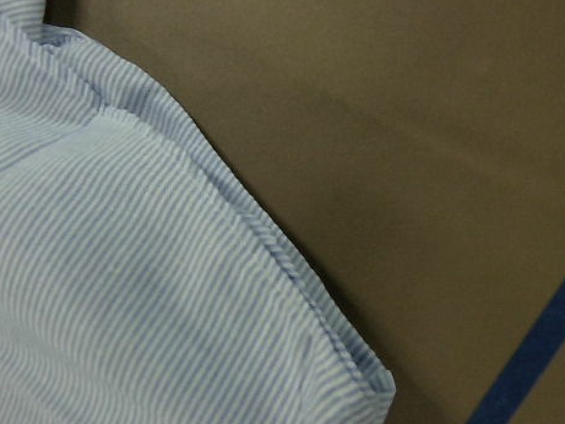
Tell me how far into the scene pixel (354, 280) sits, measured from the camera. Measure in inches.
8

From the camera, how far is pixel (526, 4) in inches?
7

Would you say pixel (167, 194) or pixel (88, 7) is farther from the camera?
pixel (88, 7)

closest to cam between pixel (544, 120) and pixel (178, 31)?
pixel (544, 120)

